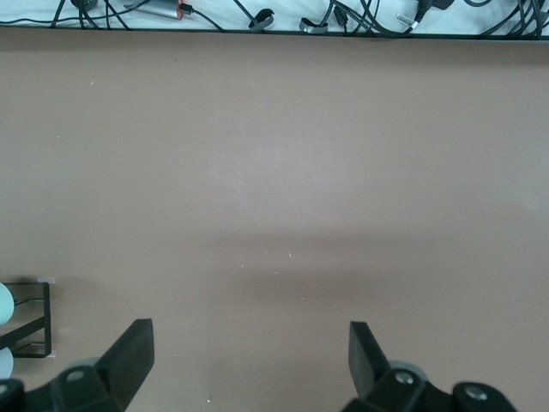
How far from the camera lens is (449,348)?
1.879 feet

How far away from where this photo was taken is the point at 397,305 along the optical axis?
1.876 feet

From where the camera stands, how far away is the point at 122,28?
22.13 inches

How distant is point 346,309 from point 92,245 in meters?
0.46

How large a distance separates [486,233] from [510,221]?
0.05 meters

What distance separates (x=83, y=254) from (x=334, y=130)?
1.598 feet

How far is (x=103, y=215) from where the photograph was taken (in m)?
0.58

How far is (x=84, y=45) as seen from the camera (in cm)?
56.6

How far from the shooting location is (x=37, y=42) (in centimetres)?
56.7

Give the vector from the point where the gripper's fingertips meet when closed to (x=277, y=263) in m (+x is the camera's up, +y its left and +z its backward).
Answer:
(-0.038, -0.012, -0.410)

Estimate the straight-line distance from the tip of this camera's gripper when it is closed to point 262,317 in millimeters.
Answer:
435

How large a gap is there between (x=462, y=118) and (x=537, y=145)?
0.441ft

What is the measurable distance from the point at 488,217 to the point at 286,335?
1.317 feet

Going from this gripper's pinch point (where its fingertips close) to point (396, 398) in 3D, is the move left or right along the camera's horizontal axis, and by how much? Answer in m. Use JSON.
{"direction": "right", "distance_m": 0.046}

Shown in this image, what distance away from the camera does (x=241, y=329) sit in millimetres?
579

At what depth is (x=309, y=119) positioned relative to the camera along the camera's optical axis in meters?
0.56

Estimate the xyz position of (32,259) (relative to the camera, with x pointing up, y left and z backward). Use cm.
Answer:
(-9.3, 43.3, -58.2)

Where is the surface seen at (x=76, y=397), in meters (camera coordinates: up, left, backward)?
(-0.056, 0.058, -0.096)

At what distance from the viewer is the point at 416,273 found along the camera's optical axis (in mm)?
569

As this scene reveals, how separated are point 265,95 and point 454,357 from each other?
55.8cm

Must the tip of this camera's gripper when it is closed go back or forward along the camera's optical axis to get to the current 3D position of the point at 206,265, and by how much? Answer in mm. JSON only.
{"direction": "forward", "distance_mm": 412}

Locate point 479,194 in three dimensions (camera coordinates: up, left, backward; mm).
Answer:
(22, -345, -562)
